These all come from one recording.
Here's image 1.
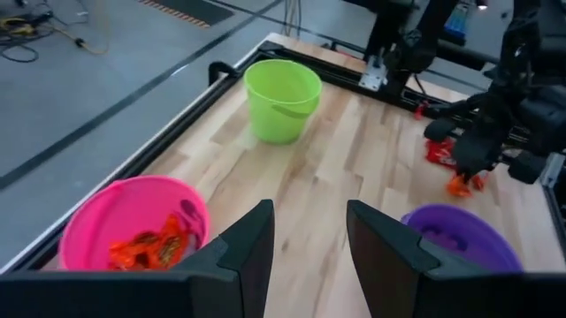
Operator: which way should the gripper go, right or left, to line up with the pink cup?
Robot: left
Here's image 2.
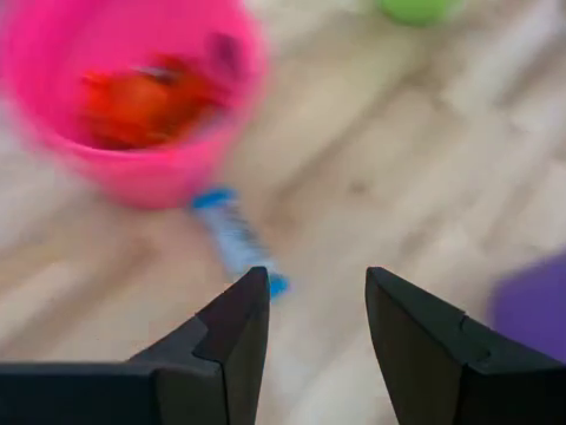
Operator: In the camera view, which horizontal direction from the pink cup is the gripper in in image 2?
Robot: right
